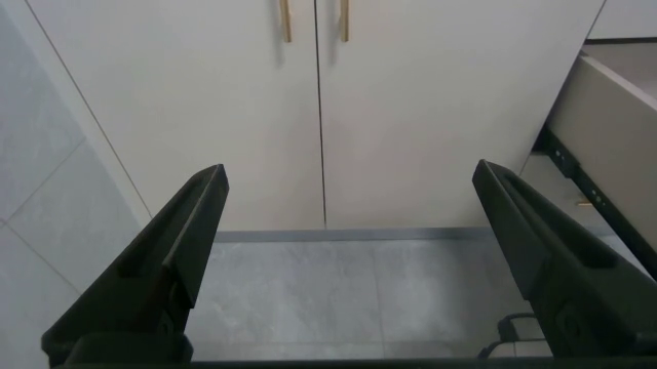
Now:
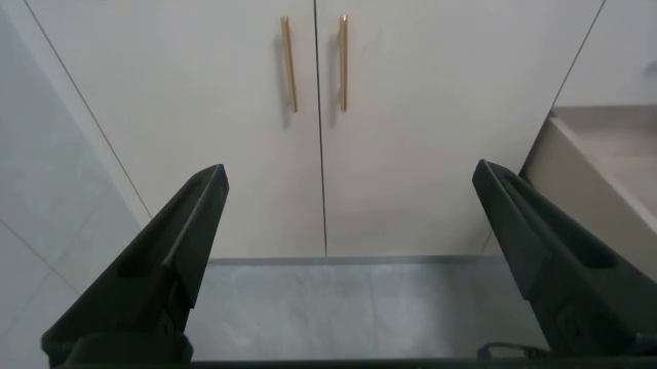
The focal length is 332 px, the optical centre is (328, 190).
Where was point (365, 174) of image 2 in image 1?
[369, 127]
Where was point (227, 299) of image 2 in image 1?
[217, 277]
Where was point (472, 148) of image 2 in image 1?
[490, 94]
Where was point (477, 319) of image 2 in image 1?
[492, 297]
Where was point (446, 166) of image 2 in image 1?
[459, 117]
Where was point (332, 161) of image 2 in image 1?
[331, 110]
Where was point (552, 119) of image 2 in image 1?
[585, 58]
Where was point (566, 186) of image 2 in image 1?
[601, 129]
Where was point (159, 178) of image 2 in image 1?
[137, 133]
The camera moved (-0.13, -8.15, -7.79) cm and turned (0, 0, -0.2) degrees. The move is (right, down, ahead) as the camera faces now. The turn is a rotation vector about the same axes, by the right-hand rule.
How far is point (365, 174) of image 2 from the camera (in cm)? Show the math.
Same point in image 1: (369, 127)
Lens distortion: small
With the camera's turn undone = (369, 127) rotated by (0, 0, 0.2) degrees = (369, 127)
Shift in y = 127 − 174 = -47 px
Pixels from centre = 127 − 190 = -63 px
Depth = (focal length × move down − pixels from centre × move ahead) / shift = (332 × (-8.15) − (-63) × (-7.79)) / (-47) = (-2705.8 − 490.77) / (-47) = -3196.57 / (-47) = 68.0 cm
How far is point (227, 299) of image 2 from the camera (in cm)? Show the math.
Same point in image 1: (217, 277)
Lens distortion: small
With the camera's turn undone = (217, 277) rotated by (0, 0, 0.2) degrees = (217, 277)
Shift in y = 277 − 299 = -22 px
Pixels from centre = 277 − 190 = 87 px
Depth = (focal length × move down − pixels from centre × move ahead) / shift = (332 × (-8.15) − 87 × (-7.79)) / (-22) = (-2705.8 − (-677.73)) / (-22) = -2028.07 / (-22) = 92.2 cm
